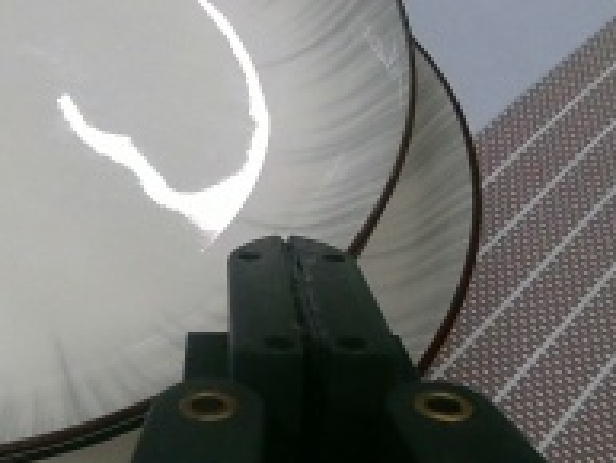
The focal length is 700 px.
The estimated depth of the point at column 390, row 138 from the camera is 17 cm.
The estimated depth of the point at column 390, row 164 from the camera is 16 cm.
The estimated depth of the point at column 375, row 46 from the camera is 18 cm.
The estimated depth of the point at column 154, row 381 from the camera is 14 cm.
The estimated depth of the point at column 566, row 164 from the camera is 20 cm.
